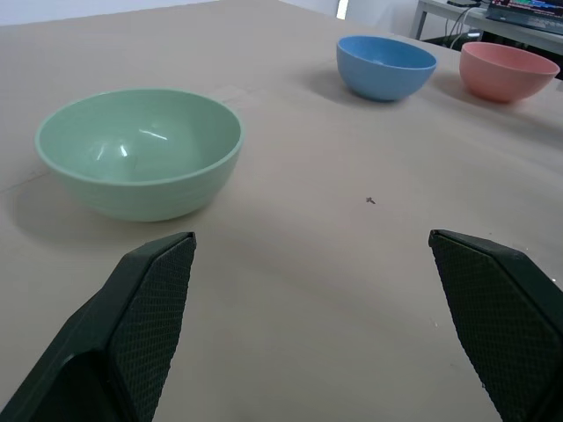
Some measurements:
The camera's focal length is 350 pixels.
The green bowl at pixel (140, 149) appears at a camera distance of 29.5 cm.
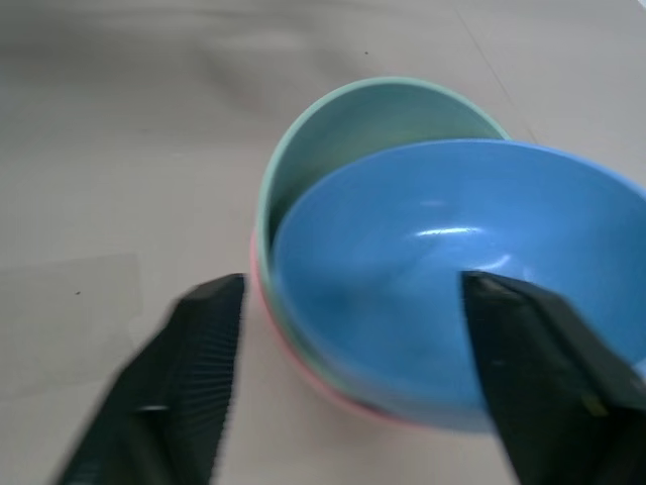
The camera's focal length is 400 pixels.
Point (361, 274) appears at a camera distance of 17.2 cm.
